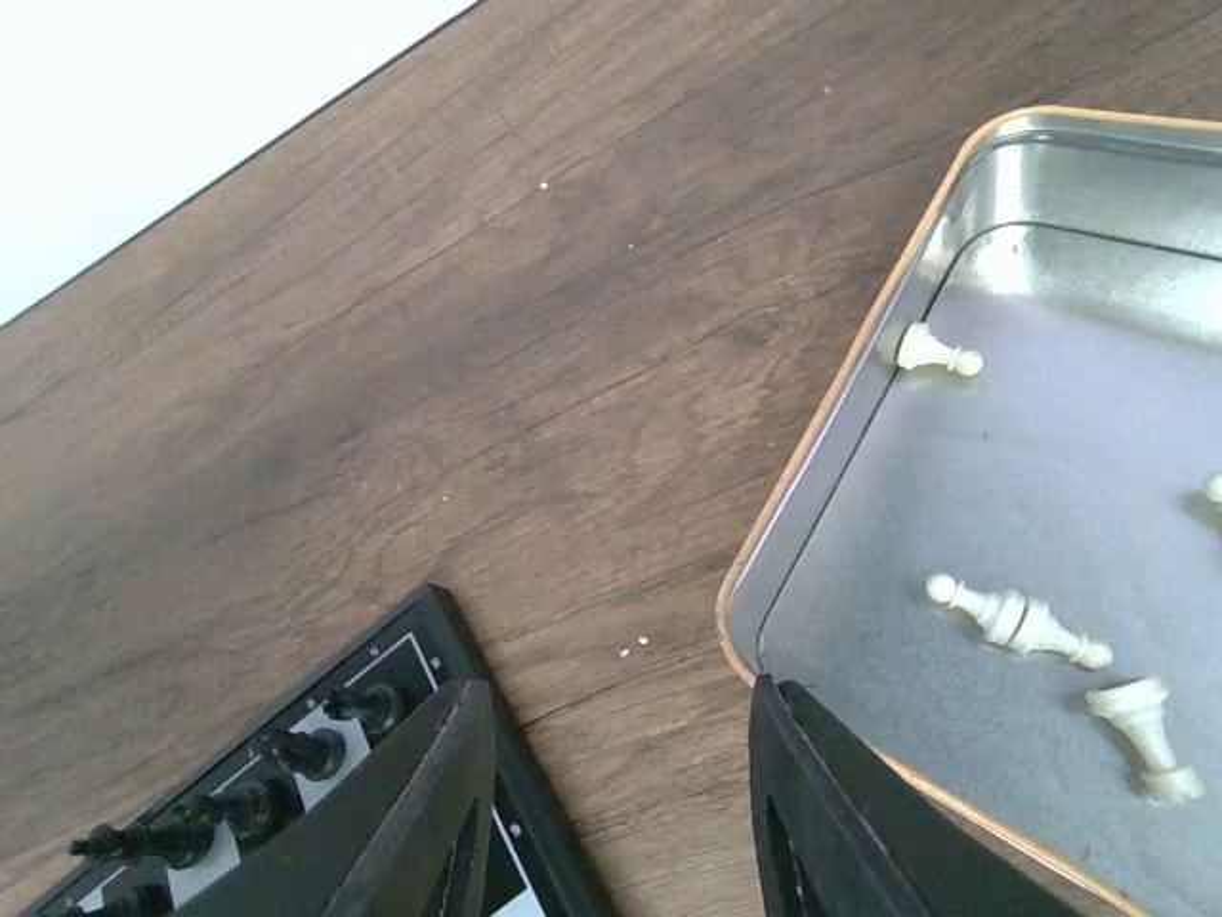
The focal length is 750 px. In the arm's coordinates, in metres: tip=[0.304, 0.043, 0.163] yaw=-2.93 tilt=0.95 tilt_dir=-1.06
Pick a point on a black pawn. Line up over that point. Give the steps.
Black pawn: pixel (312, 755)
Going straight down, the gripper lands at: (812, 777)
Offset right in the picture ≈ -0.163 m
Offset up in the picture ≈ 0.007 m
Picture right, in the arm's axes = (cos(yaw), sin(yaw)) = (cos(-2.93), sin(-2.93)) = (-0.978, -0.210)
Picture up, in the arm's axes = (-sin(yaw), cos(yaw)) = (0.210, -0.978)
Move = offset right × picture right + offset up × picture up = -0.163 × (-0.978, -0.210) + 0.007 × (0.210, -0.978) = (0.161, 0.027) m
Goal = tip + move = (0.304, 0.043) + (0.161, 0.027) = (0.465, 0.070) m
Distance to move = √(0.161² + 0.027²) = 0.163 m
Lined up before moving (within 0.02 m)? 0.163 ≥ 0.02, so no
